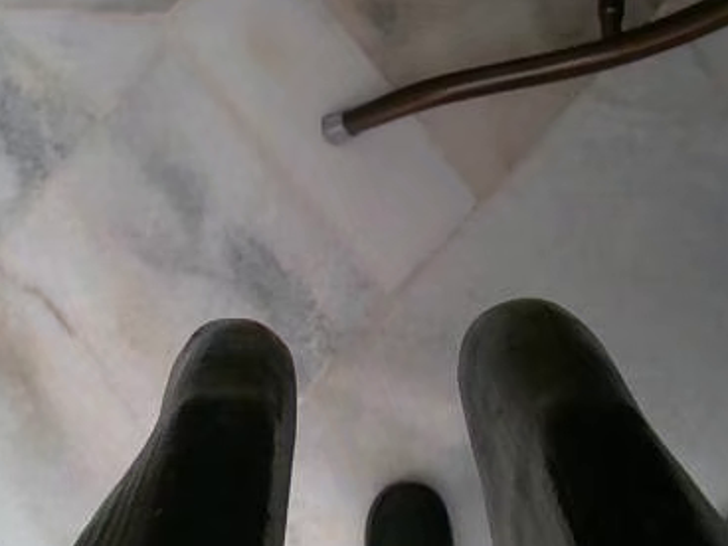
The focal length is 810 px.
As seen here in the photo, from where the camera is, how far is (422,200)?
0.694 metres

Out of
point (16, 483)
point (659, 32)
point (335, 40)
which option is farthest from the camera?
point (335, 40)

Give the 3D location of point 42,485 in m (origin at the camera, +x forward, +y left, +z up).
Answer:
(0.651, 0.267, -0.177)

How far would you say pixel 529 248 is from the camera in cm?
69.1

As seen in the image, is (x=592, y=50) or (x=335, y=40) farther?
(x=335, y=40)

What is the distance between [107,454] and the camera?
0.656m

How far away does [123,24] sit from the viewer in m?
0.711

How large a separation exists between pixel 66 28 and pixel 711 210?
0.579m

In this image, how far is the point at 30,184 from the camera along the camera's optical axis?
688 millimetres

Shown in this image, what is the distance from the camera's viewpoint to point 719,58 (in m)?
0.720

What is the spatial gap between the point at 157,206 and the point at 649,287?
1.386ft

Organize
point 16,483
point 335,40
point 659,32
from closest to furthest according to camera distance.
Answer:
point 659,32 → point 16,483 → point 335,40

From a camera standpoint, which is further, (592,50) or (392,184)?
(392,184)

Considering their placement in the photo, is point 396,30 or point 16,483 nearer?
point 16,483

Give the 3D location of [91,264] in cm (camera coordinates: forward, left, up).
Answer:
(67.9, 23.1, 0.7)

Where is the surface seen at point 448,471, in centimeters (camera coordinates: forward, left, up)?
(66.3, -6.9, -16.5)

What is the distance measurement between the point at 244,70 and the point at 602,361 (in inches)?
25.78

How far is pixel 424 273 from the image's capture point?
685 mm

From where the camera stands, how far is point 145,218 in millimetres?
686

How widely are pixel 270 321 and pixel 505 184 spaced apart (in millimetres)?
231

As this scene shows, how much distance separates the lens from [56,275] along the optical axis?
676mm

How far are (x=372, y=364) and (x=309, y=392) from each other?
0.058 metres

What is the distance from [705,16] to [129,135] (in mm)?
452
